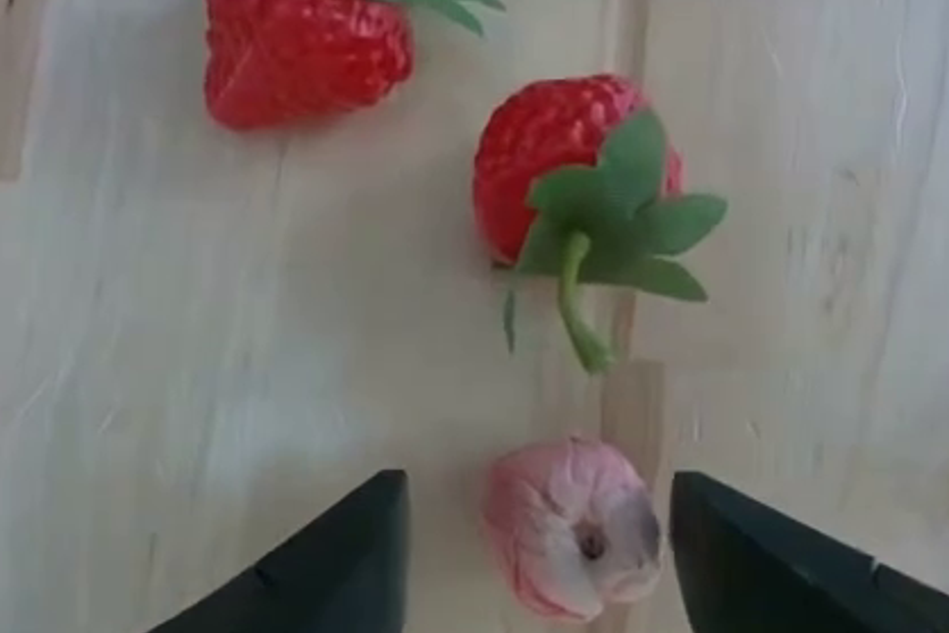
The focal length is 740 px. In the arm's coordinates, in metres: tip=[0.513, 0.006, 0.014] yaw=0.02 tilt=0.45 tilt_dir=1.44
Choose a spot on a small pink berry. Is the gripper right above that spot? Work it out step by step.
Small pink berry: at (573, 529)
Going straight down, the gripper lands at: (563, 506)
Offset right in the image: about 0.000 m
Offset up in the image: about -0.003 m
Image right, in the arm's axes = (cos(yaw), sin(yaw)) = (cos(0.02), sin(0.02)) = (1.000, 0.020)
Image up, in the arm's axes = (-sin(yaw), cos(yaw)) = (-0.020, 1.000)
Move = offset right * image right + offset up * image up = 0.000 * (1.000, 0.020) + (-0.003) * (-0.020, 1.000) = (0.000, -0.003) m
New position = tip + move = (0.513, 0.006) + (0.000, -0.003) = (0.513, 0.003) m
Length of the move = sqrt(0.000^2 + (-0.003)^2) = 0.003 m
Lined up (within 0.02 m)? 0.003 < 0.02, so yes
